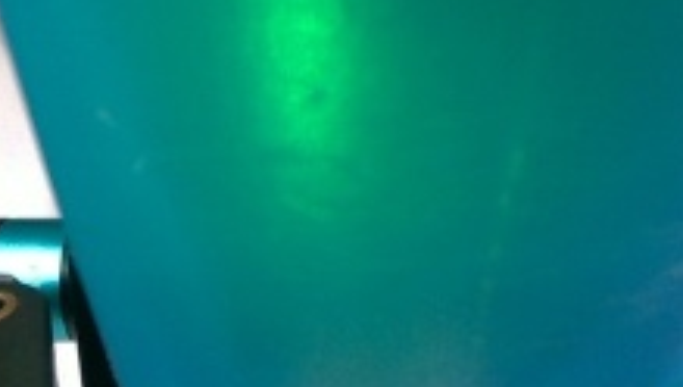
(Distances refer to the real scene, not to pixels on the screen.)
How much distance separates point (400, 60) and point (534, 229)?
0.016m

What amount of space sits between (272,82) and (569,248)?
0.024 m

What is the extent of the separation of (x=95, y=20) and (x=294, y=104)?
0.043 ft

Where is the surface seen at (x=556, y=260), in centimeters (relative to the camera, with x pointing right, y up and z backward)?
(1.5, -0.5, -4.9)

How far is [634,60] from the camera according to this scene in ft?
0.132

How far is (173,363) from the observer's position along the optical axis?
59mm

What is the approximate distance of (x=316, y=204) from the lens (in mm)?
45

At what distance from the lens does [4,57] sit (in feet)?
1.011

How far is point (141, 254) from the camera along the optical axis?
5.1 cm

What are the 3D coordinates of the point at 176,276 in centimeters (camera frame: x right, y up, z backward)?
(-1.3, -0.6, -5.2)

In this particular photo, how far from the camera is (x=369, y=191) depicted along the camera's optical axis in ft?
0.147

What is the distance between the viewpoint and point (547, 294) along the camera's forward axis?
5.2 centimetres

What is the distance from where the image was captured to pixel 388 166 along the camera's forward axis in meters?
0.044

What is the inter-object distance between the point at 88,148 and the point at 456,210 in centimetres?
2.5

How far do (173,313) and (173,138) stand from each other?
1.8cm

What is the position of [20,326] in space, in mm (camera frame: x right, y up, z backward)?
(-33, -14, -68)

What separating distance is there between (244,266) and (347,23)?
0.020 meters

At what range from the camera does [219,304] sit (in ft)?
0.172
